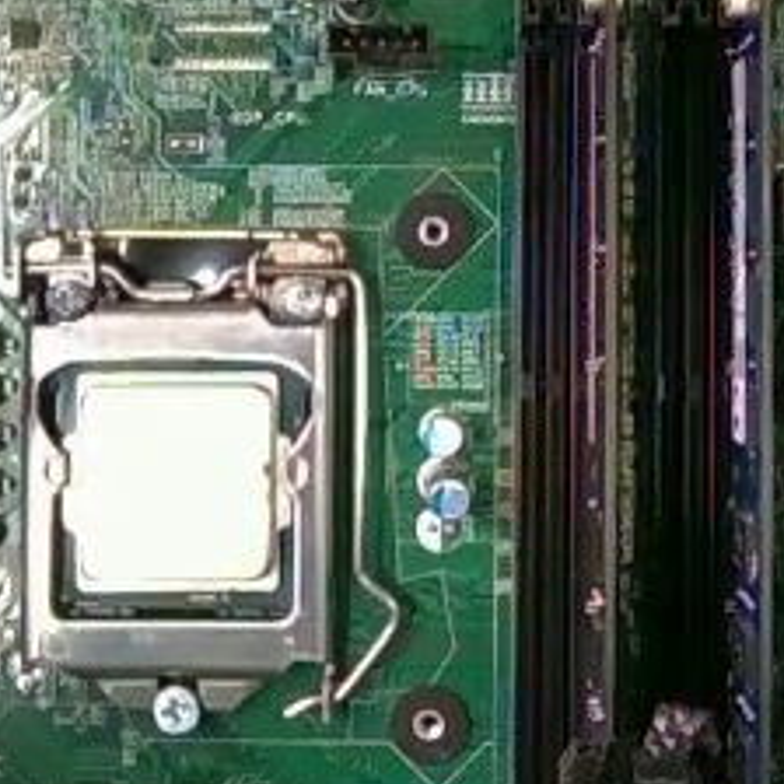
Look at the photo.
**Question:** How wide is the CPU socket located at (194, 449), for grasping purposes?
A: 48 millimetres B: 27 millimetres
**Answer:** A

